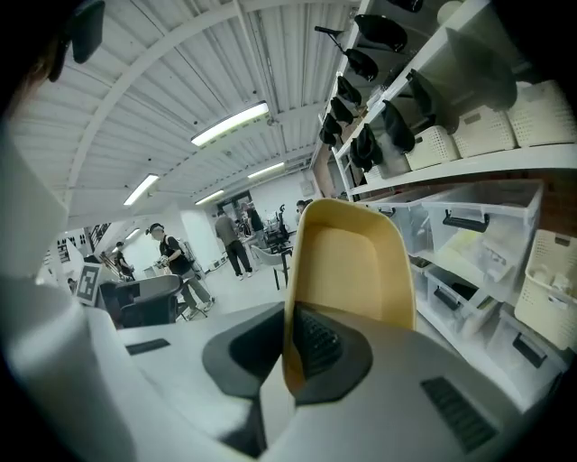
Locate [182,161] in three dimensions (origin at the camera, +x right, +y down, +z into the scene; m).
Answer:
(-2.408, -1.602, 2.356)

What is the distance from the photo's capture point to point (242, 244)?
2.956m

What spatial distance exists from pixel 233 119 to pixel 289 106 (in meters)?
1.265

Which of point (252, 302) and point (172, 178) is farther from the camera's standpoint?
point (172, 178)

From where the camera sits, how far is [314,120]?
2.681 m

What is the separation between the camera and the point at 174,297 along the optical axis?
0.166 m

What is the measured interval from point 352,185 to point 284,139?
2818 mm

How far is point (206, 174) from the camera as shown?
3440mm

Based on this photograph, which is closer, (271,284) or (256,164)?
(271,284)

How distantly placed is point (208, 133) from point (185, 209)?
140.86 inches

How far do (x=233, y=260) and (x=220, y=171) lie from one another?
9.109 ft

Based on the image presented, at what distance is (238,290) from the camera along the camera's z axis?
232.8 cm

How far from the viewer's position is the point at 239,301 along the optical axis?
6.301 ft

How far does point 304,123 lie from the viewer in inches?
106.72

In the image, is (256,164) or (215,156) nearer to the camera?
(215,156)

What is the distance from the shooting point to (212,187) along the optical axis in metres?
4.320

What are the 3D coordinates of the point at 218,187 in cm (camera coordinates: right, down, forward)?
(-252.7, -163.5, 432.0)

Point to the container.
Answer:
(354, 259)
